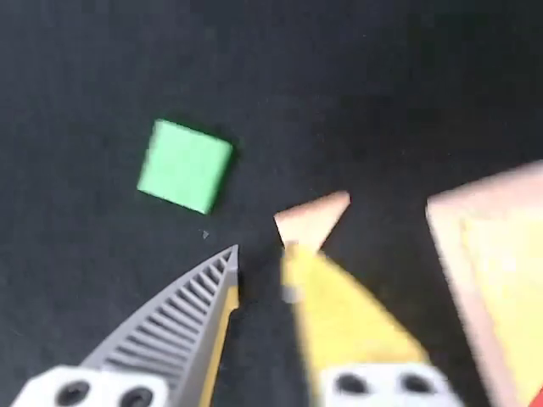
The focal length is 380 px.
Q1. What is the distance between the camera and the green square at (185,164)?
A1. Along the camera's viewing axis, the green square at (185,164) is 17.0cm out.

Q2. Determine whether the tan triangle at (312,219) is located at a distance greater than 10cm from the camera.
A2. yes

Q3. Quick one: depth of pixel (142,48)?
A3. The depth at pixel (142,48) is 17.2cm.

